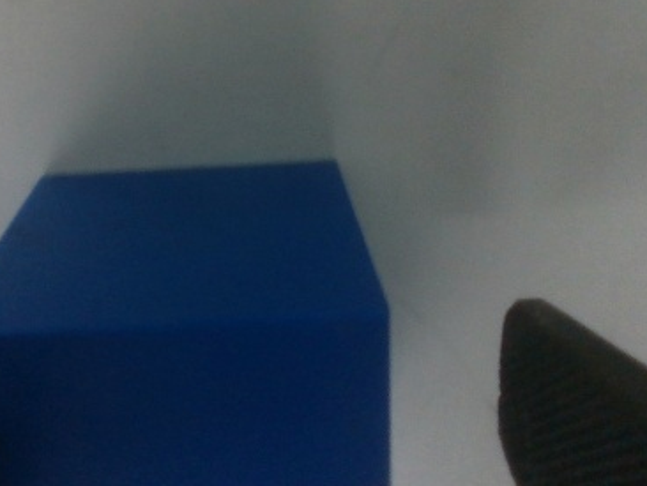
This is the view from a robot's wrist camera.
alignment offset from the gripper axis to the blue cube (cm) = left 1.2 and up 2.2
